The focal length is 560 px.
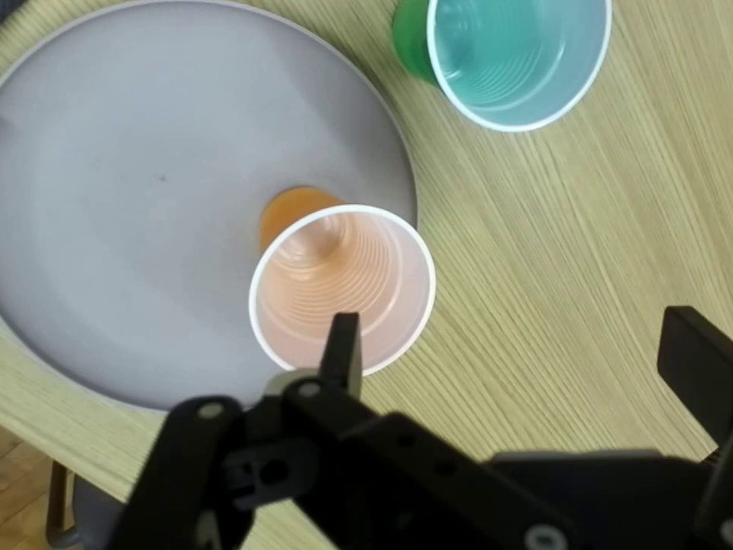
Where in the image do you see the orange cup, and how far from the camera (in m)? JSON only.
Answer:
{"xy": [386, 287], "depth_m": 0.314}

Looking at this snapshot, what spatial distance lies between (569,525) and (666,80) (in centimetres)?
42.1

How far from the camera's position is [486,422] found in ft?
1.592

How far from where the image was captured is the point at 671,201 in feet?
1.447

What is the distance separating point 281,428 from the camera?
0.114m

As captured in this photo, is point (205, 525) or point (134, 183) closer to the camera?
point (205, 525)

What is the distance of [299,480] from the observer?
0.118m

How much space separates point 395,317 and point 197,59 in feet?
0.602

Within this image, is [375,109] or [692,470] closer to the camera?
[692,470]

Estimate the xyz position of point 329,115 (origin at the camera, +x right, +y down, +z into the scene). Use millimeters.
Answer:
(-23, -100, 353)

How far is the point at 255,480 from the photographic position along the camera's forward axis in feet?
0.378

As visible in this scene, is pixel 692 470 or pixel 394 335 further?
pixel 394 335

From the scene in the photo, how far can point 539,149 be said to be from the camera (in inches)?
15.66

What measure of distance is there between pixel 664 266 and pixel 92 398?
45.7cm

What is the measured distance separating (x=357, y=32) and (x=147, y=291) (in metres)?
0.209

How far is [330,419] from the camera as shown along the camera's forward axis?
0.348 ft

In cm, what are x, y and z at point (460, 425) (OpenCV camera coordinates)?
(8.1, 13.0, 47.9)

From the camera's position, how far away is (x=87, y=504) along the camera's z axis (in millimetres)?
735
